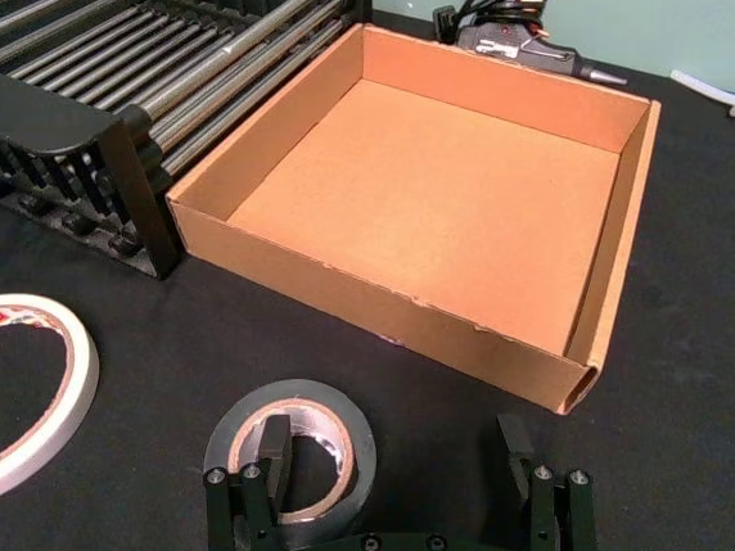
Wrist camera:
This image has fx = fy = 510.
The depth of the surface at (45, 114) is 191 mm.
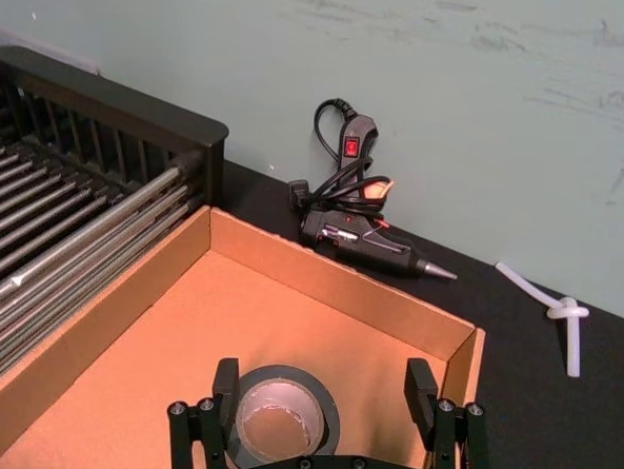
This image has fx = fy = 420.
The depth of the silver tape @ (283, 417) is 225 mm.
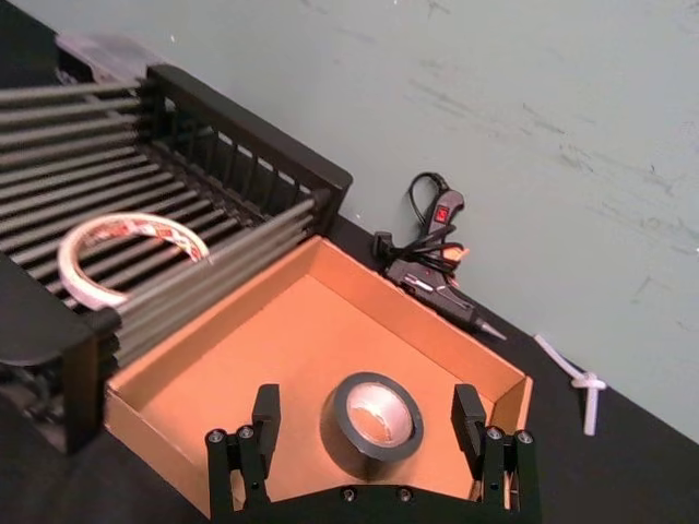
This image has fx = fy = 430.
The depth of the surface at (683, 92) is 299 mm.
